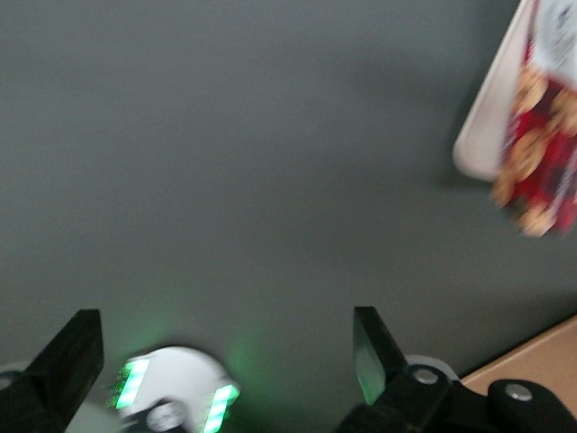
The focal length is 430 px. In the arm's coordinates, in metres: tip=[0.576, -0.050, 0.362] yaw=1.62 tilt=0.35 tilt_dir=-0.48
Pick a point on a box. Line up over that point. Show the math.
Box: at (554, 99)
Spot straight below the gripper: (299, 76)
Gap right in the picture ≈ 0.227 m
Gap up in the picture ≈ 0.008 m (as if seen from straight overhead; perspective puts the point's pixel below the landing spot)
Picture right, in the arm's axes = (cos(yaw), sin(yaw)) = (cos(1.62), sin(1.62)) = (-0.049, 0.999)
Picture up, in the arm's axes = (-sin(yaw), cos(yaw)) = (-0.999, -0.049)
Move = gap right × picture right + gap up × picture up = 0.227 × (-0.049, 0.999) + 0.008 × (-0.999, -0.049) = (-0.019, 0.226) m
Goal = tip + move = (0.576, -0.050) + (-0.019, 0.226) = (0.557, 0.176) m
Distance to move = √((-0.019)² + 0.226²) = 0.227 m
Lined up before moving (within 0.02 m)? 0.227 ≥ 0.02, so no
